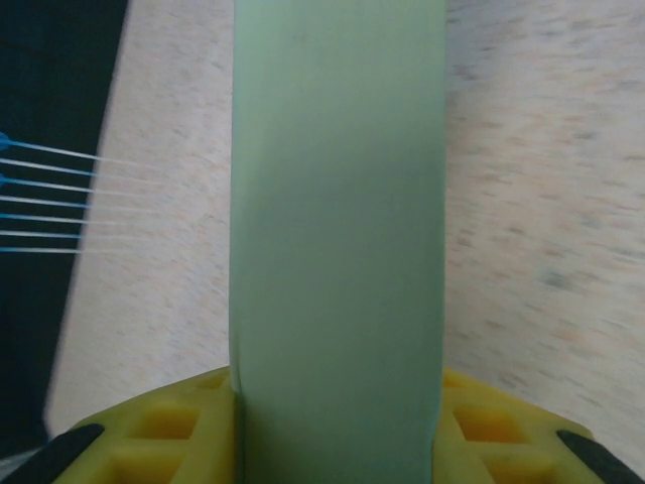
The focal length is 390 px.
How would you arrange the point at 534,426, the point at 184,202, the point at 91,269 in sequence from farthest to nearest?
the point at 91,269, the point at 184,202, the point at 534,426

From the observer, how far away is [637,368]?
0.114 metres

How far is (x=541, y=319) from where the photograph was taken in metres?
0.131

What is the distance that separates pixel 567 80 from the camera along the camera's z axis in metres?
0.128

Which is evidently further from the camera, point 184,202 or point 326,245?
point 184,202

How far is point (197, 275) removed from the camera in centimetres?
27.4

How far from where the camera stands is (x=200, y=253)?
273 millimetres

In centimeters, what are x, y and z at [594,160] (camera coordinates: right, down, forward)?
(8.6, -2.5, 12.3)

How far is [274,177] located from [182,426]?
0.158ft

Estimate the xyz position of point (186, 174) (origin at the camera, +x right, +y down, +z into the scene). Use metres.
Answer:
(-0.099, -0.049, 0.287)

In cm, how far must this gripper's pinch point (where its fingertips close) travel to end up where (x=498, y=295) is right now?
8.0

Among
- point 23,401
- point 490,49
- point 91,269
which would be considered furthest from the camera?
point 23,401

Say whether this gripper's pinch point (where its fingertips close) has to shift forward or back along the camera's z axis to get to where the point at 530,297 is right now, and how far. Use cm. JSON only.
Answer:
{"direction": "forward", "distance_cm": 4.1}

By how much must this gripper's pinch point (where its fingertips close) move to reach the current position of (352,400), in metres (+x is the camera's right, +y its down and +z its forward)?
(0.004, -0.007, -0.026)

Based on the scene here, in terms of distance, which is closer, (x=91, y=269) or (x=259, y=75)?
(x=259, y=75)

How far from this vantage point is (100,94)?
38.5cm

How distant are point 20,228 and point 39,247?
29mm

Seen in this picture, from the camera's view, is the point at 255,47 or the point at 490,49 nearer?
the point at 255,47

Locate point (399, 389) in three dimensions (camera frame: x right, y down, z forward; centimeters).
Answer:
(1.3, 2.5, 6.7)

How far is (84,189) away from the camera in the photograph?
41.4 centimetres

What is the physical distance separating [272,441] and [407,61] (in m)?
0.070

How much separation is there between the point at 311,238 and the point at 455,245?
0.326 ft

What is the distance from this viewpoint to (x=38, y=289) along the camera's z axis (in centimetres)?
43.2

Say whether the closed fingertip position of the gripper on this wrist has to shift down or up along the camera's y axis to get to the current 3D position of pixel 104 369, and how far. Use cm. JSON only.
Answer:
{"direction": "down", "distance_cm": 9.2}

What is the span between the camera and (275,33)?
2.72 inches

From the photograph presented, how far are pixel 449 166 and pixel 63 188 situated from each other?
0.402m

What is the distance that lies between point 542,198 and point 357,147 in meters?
0.095
